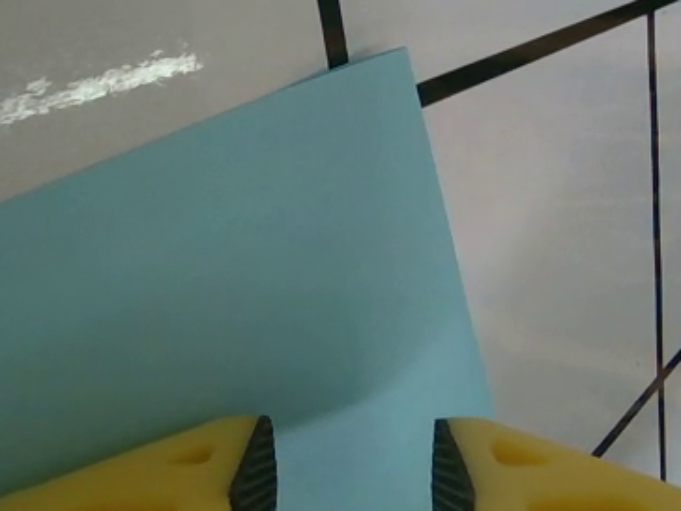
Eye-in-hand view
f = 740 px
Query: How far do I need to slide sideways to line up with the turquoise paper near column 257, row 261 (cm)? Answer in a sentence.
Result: Taken left-right from the claw, the turquoise paper near column 257, row 261 is located 1.2 centimetres left.
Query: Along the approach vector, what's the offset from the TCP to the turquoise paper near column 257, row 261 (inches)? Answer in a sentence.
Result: The fingertips would draw level with the turquoise paper near column 257, row 261 after a forward move of 0.5 inches.
